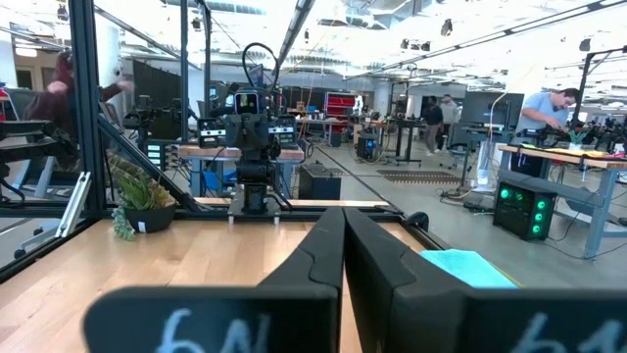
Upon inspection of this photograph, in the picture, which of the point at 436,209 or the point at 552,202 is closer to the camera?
the point at 552,202

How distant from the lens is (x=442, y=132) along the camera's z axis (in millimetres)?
5267

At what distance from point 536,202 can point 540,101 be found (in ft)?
3.965

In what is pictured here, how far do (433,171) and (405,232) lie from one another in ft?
15.885

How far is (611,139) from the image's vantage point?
10.037ft

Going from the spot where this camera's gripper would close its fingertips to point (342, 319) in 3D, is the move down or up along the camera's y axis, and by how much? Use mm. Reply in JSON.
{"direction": "down", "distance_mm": 173}

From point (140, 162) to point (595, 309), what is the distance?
802mm

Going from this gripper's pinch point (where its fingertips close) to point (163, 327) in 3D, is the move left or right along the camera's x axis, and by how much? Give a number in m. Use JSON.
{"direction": "left", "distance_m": 0.027}

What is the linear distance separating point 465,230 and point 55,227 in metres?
3.213

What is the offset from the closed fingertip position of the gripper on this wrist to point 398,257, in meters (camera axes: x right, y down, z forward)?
(0.008, 0.000, -0.038)

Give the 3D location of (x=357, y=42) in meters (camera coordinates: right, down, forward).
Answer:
(0.673, -2.126, 5.056)

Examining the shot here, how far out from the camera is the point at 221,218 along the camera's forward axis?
75.6cm

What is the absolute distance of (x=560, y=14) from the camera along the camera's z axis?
4.365m

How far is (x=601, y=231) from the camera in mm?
2682

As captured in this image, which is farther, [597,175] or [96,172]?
[597,175]

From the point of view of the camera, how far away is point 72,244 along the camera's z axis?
59.0 cm

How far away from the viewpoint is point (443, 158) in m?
5.326

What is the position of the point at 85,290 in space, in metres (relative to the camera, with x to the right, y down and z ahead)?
(-0.330, 0.165, 0.452)

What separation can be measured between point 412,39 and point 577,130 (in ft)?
9.071

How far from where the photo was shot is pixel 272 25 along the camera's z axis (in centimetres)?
477.6

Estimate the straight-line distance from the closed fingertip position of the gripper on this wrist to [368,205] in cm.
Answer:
77.5

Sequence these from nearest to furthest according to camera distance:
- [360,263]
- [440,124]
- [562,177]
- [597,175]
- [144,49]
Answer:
[360,263] < [597,175] < [562,177] < [144,49] < [440,124]

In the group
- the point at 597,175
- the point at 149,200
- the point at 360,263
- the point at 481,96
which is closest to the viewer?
the point at 360,263

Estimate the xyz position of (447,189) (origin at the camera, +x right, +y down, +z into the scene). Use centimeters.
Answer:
(184.9, 19.4, 442.4)

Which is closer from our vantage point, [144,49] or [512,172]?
[512,172]

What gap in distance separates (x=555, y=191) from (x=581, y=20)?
304.0cm

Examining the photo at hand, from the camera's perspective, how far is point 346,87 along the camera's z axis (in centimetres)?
530.3
